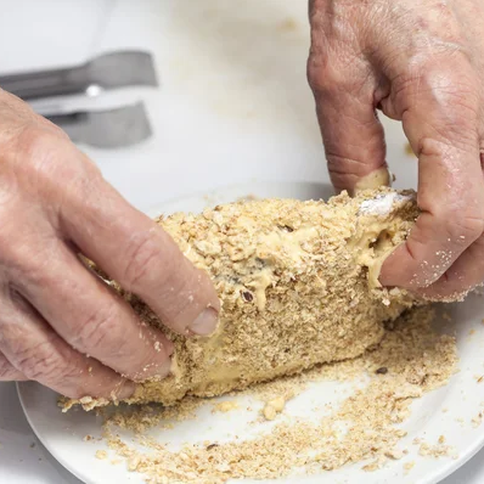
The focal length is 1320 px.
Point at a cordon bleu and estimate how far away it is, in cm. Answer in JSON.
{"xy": [283, 287], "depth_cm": 45.4}
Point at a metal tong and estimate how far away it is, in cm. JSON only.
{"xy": [91, 86], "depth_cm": 64.1}
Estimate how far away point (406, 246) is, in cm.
45.4
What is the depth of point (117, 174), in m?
0.591
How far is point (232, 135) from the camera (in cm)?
60.6
